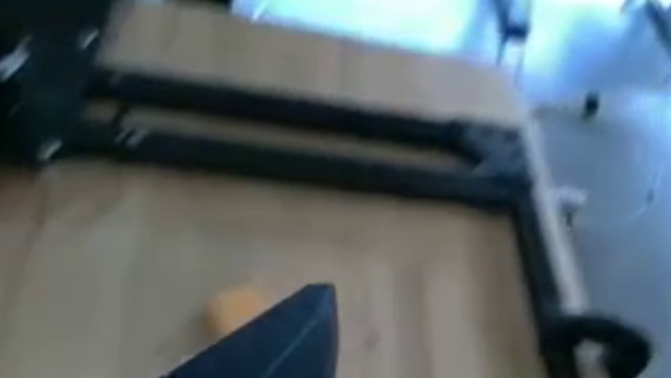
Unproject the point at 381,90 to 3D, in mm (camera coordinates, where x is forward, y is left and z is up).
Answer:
(595, -39, 81)

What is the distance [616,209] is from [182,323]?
1667mm

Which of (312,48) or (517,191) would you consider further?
(312,48)

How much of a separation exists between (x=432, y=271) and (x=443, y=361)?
0.067 m

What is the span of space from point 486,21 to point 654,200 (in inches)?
31.69

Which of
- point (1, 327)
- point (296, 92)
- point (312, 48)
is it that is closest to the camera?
point (1, 327)

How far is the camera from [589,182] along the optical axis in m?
1.912

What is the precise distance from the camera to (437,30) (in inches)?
86.99

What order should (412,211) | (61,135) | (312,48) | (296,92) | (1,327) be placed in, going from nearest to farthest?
(1,327) → (61,135) → (412,211) → (296,92) → (312,48)

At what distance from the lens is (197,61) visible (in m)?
0.566

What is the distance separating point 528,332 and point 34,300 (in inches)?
11.59

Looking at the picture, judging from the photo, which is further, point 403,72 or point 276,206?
point 403,72

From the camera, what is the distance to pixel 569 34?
241.1 cm

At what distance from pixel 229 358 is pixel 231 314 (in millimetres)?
341

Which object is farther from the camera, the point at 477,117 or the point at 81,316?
the point at 477,117

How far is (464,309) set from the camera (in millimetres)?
470

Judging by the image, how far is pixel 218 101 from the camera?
0.522 metres

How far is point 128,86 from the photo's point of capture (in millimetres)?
509

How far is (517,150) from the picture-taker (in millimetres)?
552

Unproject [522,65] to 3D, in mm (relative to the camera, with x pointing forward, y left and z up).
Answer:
(2217, -589, 388)

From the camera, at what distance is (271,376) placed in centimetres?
7.9

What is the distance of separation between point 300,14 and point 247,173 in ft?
5.480

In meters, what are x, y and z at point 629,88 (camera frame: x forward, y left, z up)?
(2.277, -0.972, 0.334)
